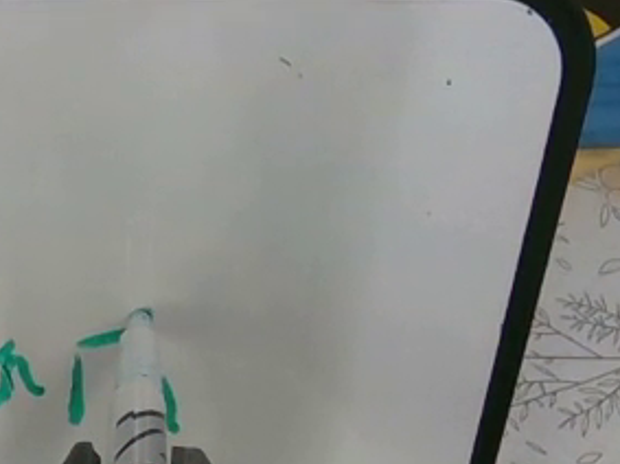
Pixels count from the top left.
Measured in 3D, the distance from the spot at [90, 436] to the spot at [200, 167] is 6.7cm.
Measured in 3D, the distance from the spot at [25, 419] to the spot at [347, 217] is 8.1cm.
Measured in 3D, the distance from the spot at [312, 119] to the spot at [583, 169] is 24.3cm.
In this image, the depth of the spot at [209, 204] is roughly 17.9cm.
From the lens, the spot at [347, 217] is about 18.4cm away.
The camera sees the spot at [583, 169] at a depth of 39.4cm.
